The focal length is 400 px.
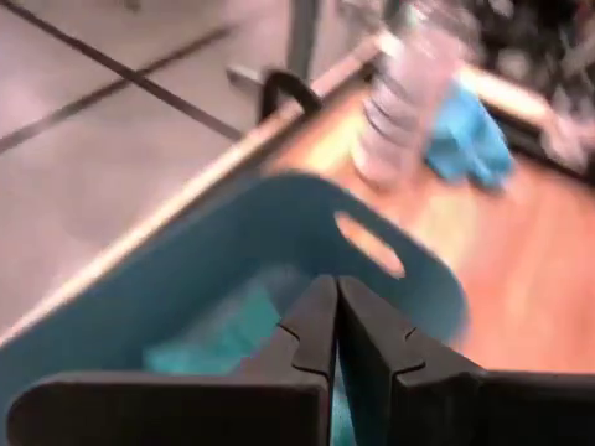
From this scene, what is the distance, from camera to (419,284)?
301 millimetres

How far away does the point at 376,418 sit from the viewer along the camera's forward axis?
69mm

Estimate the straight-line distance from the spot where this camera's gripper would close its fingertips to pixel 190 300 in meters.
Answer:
0.24

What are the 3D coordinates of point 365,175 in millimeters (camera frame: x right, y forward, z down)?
(81, 483, -57)

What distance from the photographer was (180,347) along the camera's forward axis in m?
0.33

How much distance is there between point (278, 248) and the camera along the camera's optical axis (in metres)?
0.38

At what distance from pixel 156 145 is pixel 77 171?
1.039 ft

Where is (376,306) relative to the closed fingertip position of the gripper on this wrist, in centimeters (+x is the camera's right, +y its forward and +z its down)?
(0.5, -2.6, -0.3)

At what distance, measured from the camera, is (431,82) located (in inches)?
14.49

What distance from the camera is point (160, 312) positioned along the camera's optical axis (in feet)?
0.98

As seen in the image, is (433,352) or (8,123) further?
(8,123)

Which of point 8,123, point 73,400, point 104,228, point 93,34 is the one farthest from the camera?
point 93,34

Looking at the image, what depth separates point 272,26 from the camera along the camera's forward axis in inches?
96.26

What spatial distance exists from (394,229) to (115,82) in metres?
1.98

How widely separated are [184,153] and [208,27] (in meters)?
1.08

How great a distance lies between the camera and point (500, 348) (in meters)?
0.37

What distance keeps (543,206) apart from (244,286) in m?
0.39

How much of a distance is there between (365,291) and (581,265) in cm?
47.3

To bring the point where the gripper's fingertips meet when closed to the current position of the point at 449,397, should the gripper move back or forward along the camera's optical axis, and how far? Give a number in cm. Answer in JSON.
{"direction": "back", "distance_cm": 6.6}

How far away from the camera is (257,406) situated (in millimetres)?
34

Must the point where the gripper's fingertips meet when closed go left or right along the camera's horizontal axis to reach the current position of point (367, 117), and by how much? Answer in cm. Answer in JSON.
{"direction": "right", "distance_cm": 6.5}

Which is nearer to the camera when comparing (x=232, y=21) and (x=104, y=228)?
(x=104, y=228)

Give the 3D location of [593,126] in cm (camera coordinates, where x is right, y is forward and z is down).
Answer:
(40.2, 53.5, -13.1)

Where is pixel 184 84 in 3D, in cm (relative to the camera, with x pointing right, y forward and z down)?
(-55.2, 196.1, -67.3)

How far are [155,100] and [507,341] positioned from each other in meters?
1.84

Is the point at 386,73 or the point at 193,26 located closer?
the point at 386,73

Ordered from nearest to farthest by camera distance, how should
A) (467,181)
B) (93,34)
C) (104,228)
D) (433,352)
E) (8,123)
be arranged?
(433,352), (467,181), (104,228), (8,123), (93,34)
